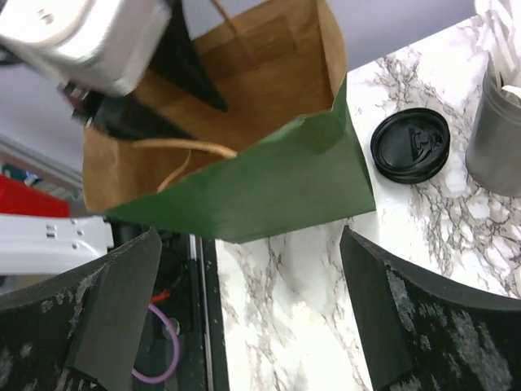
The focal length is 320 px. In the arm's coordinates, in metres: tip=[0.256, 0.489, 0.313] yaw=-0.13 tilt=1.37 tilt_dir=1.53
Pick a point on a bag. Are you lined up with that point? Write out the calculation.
Bag: pixel (273, 166)
Where the gripper would land if lowered vertically: (350, 316)
Error right in the image: about -0.004 m
Error up in the image: about 0.070 m
Image right, in the arm's axes = (cos(yaw), sin(yaw)) = (cos(-0.13), sin(-0.13)) = (0.992, -0.130)
Image up, in the arm's axes = (-sin(yaw), cos(yaw)) = (0.130, 0.992)
Move = error right * image right + error up * image up = -0.004 * (0.992, -0.130) + 0.070 * (0.130, 0.992) = (0.005, 0.070) m
Target = tip + move = (0.256, 0.489) + (0.005, 0.070) = (0.261, 0.559) m
Distance to move = sqrt(0.005^2 + 0.070^2) = 0.070 m
Lined up (within 0.02 m)? 0.070 >= 0.02, so no
